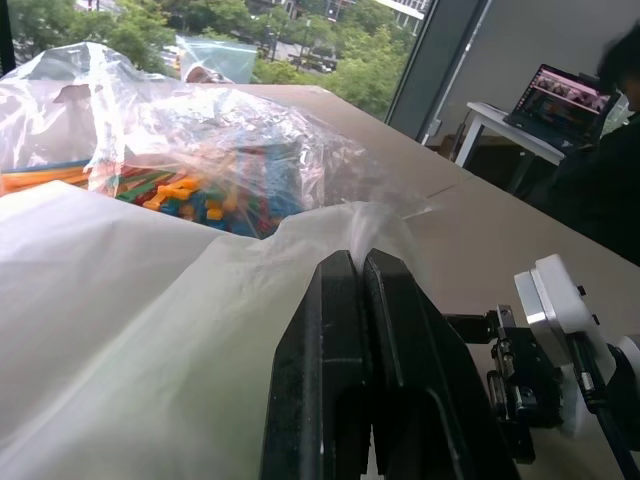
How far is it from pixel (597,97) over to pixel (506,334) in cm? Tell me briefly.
Around 137.2 cm, point to point.
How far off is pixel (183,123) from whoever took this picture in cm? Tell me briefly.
Approximately 32.1 cm.
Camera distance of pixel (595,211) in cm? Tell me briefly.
Its depth is about 87.1 cm.
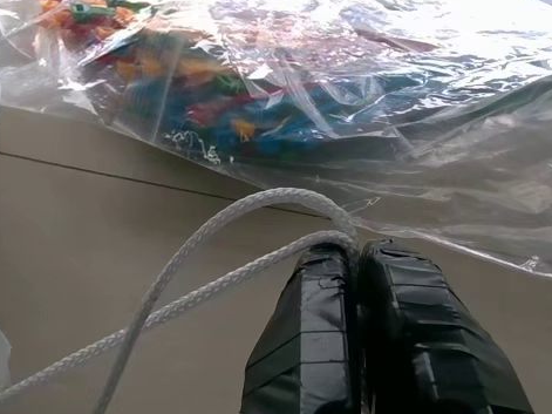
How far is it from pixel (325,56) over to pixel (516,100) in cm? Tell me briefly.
Around 7.2 cm, point to point.
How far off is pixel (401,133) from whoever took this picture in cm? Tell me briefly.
Approximately 16.0 cm.
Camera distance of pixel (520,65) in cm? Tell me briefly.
Its depth is about 17.0 cm.
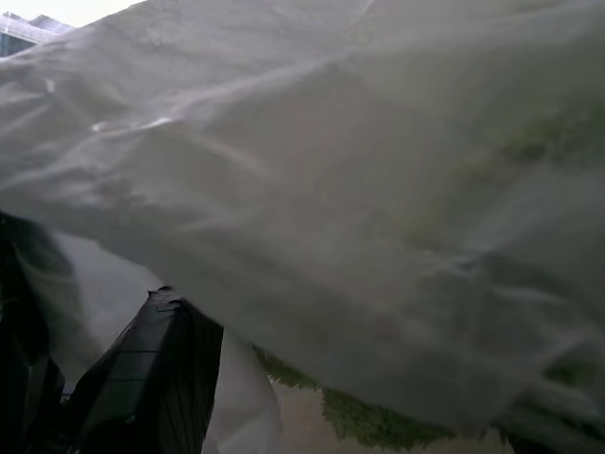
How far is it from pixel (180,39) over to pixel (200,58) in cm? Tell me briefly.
Around 0.8 cm, point to point.
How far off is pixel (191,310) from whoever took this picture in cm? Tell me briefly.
Approximately 7.4 cm.
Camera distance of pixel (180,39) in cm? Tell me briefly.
Its depth is about 8.9 cm.
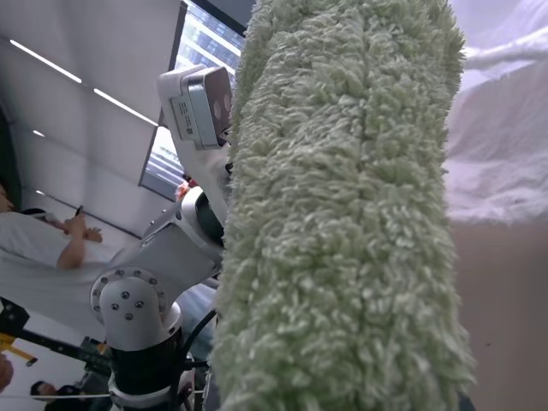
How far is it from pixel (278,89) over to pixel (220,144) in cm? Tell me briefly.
Around 12.4 cm, point to point.
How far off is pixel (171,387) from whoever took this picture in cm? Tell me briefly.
Approximately 27.5 cm.
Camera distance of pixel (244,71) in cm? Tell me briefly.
Its depth is about 8.9 cm.
